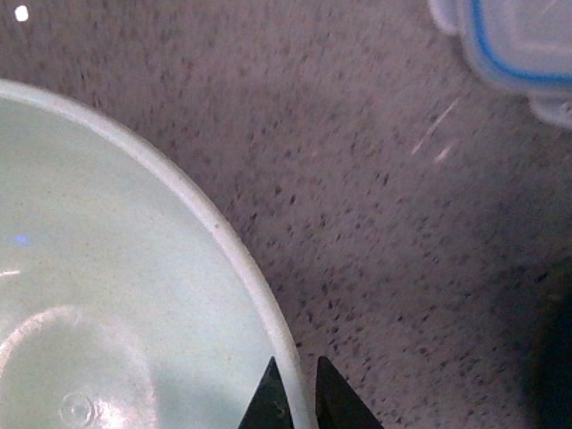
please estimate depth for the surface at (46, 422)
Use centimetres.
13.8 centimetres
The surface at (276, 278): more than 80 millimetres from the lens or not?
Yes
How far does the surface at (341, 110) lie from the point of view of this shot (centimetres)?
20.8 centimetres
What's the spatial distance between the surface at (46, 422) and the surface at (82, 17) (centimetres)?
14.1 centimetres
